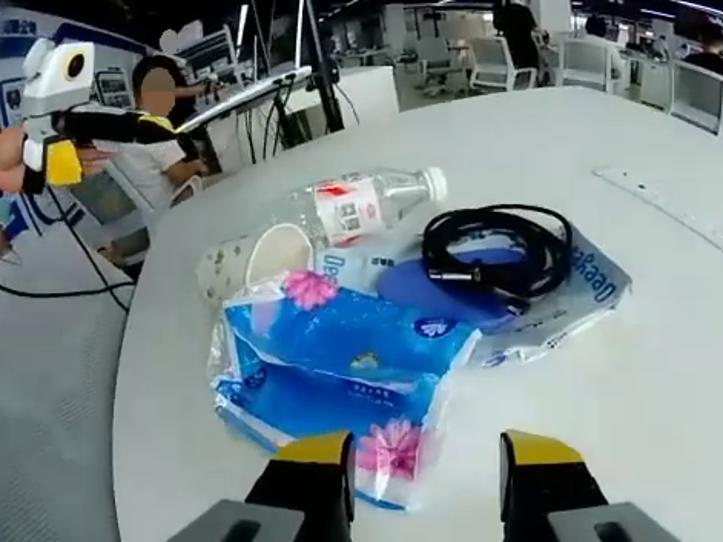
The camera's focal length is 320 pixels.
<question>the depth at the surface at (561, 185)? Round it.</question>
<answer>30 cm</answer>
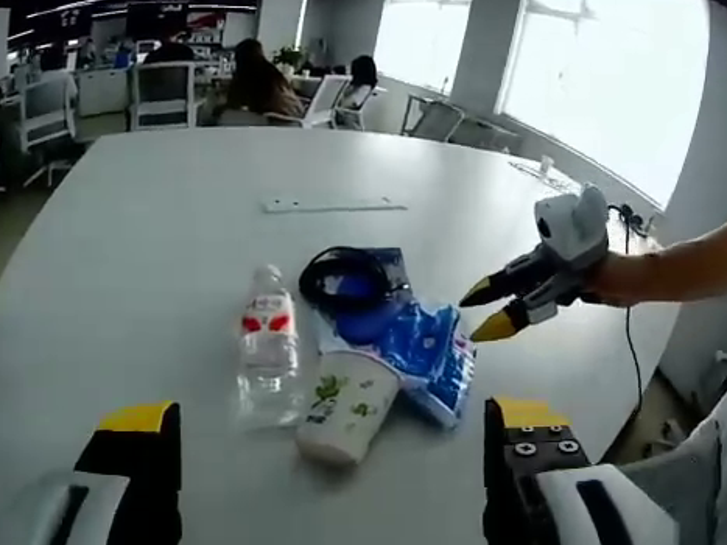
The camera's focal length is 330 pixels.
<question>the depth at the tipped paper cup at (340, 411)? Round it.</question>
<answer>22 cm</answer>
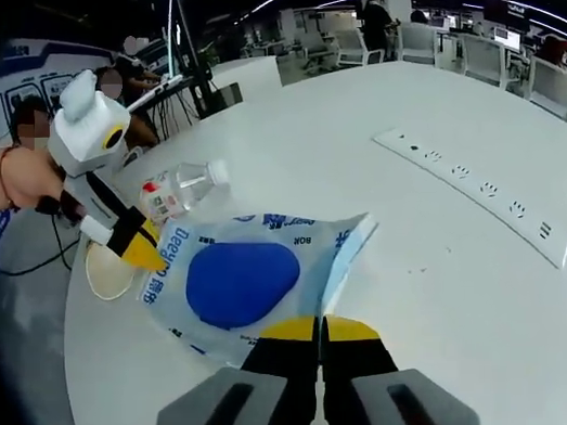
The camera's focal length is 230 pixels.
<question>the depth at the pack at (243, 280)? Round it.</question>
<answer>17 cm</answer>
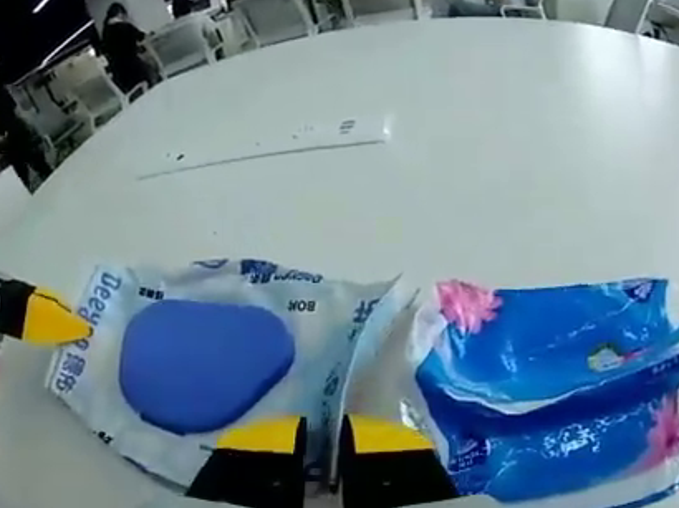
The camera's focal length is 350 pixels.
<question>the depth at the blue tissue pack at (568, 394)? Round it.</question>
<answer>9 cm</answer>
